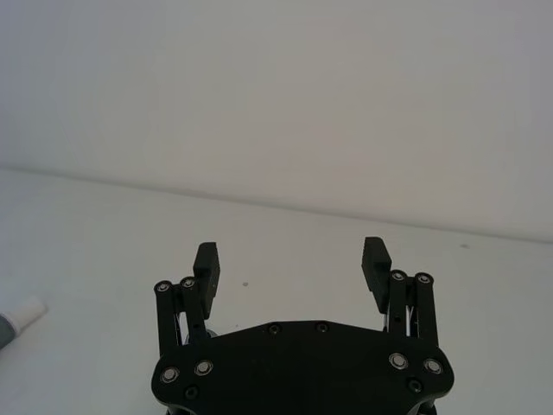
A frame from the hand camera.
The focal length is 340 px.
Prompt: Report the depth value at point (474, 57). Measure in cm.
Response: ~32.4 cm.

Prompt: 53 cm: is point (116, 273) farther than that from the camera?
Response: No.

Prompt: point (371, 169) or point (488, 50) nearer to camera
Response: Point (488, 50).

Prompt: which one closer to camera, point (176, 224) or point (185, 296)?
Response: Point (185, 296).

